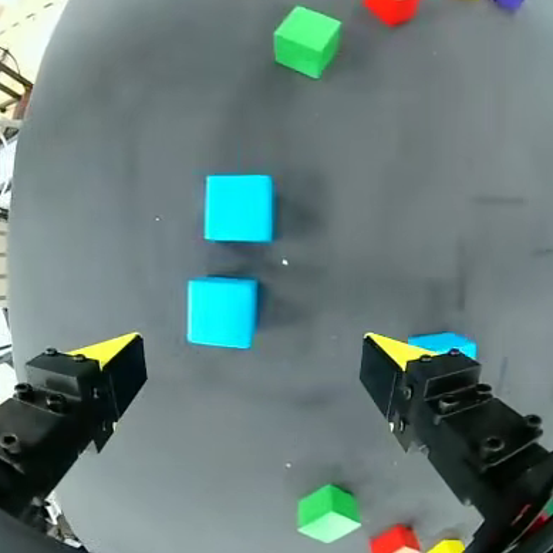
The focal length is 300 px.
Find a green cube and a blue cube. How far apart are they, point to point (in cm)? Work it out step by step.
Green cube: at (306, 37), depth ≈ 14.0 cm
Blue cube: at (240, 199), depth ≈ 13.5 cm
Offset across the image ≈ 10.0 cm
Depth offset = 14.0 - 13.5 = 0.5 cm
Distance = √(offset across the image² + depth offset²) = √(10.0² + 0.5²) = 10.0 cm
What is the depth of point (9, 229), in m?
0.180
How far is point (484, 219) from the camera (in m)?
0.152
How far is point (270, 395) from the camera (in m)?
0.156
